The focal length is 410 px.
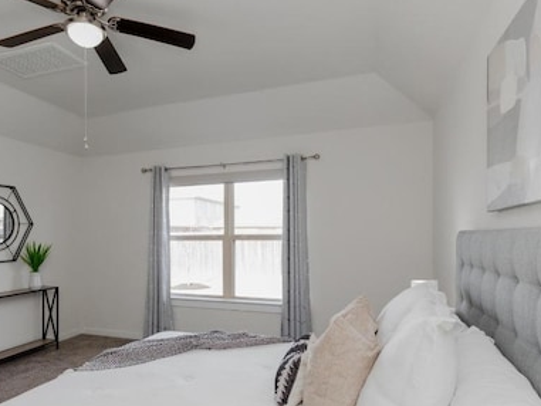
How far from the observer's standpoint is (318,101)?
3.91 m

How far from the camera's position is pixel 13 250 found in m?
4.03

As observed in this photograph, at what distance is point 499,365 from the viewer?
125 centimetres

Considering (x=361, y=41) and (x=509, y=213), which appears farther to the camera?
(x=361, y=41)

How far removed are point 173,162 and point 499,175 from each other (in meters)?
3.63

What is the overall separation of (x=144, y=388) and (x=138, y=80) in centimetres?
271

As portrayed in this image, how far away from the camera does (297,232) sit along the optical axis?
165 inches

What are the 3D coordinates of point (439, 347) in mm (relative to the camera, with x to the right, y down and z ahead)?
(471, 412, 1166)

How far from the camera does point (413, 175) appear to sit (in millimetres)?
4059

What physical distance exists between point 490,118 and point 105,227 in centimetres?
437

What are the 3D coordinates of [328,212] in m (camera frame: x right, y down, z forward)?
(0.57, 0.11, 4.25)

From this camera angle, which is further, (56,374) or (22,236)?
(22,236)

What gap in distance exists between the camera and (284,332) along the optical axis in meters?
4.09

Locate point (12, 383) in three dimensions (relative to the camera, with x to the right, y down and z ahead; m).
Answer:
(-2.22, 1.55, 3.15)

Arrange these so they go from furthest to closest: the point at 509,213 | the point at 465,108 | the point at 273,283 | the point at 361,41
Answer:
the point at 273,283 > the point at 361,41 > the point at 465,108 > the point at 509,213

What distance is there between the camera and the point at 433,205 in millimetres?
3931

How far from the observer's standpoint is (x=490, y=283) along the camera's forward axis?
1760mm

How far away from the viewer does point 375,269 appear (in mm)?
4081

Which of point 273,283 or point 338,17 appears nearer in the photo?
point 338,17

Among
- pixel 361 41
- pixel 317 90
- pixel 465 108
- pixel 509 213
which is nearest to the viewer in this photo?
pixel 509 213

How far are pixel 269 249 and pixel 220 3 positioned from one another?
2699mm

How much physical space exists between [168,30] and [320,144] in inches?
94.5

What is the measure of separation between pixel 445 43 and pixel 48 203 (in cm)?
421
